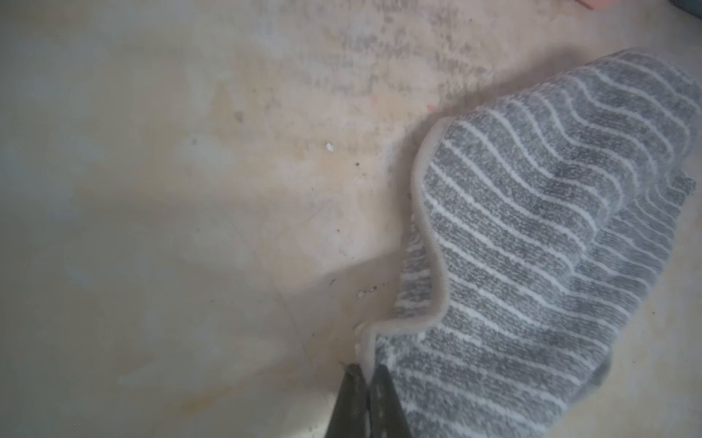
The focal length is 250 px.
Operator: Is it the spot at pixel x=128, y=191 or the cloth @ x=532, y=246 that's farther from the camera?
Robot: Between the spot at pixel x=128, y=191 and the cloth @ x=532, y=246, the greater distance from the camera belongs to the cloth @ x=532, y=246.
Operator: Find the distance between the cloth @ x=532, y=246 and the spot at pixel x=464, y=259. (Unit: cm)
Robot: A straight line from the cloth @ x=532, y=246 to the spot at pixel x=464, y=259 would be 4.0 cm long.
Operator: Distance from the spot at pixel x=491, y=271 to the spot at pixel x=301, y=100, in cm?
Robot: The Euclidean distance from the spot at pixel x=301, y=100 to the spot at pixel x=491, y=271 measures 11.6 cm.
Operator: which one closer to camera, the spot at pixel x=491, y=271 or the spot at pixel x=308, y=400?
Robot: Measured from the camera, the closer of the spot at pixel x=491, y=271 and the spot at pixel x=308, y=400 is the spot at pixel x=308, y=400.
